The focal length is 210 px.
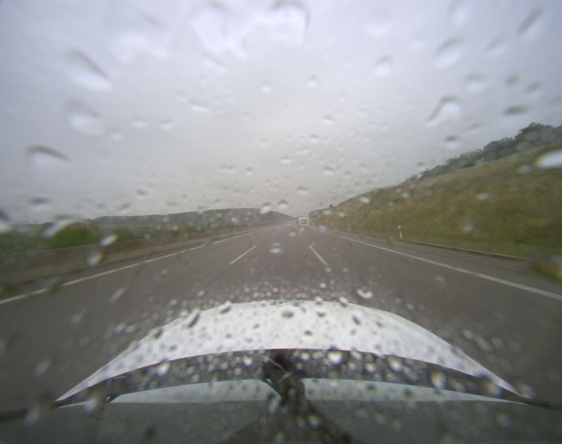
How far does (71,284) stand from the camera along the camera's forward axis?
5618mm

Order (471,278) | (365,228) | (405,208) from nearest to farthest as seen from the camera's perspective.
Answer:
(471,278)
(405,208)
(365,228)

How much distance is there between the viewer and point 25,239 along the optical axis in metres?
6.31

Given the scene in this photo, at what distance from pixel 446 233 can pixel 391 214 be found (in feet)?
45.7

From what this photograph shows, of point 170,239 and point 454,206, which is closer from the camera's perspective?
point 170,239

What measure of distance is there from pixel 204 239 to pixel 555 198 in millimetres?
22571

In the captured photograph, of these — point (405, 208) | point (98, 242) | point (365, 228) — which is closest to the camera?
point (98, 242)

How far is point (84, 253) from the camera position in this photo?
7.50 meters

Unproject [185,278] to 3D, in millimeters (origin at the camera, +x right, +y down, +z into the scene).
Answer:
(-2796, 1607, 5924)

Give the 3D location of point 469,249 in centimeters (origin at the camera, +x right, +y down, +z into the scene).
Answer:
(878, 136, 999)

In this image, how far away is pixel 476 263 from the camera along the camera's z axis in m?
7.14

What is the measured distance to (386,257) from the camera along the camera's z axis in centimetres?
861

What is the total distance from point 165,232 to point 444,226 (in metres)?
20.9

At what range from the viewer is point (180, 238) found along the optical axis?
1409 cm

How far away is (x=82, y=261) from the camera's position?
7.23 m

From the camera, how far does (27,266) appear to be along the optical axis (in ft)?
19.0

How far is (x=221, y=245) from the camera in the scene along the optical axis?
1428cm

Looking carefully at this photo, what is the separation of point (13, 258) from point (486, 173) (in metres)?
30.5

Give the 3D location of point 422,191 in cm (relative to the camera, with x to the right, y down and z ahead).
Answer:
(1873, -389, 2854)

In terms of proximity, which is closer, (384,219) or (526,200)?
(526,200)

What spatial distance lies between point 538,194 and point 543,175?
289 centimetres

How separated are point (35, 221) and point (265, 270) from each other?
24.1 ft

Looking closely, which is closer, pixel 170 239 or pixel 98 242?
pixel 98 242
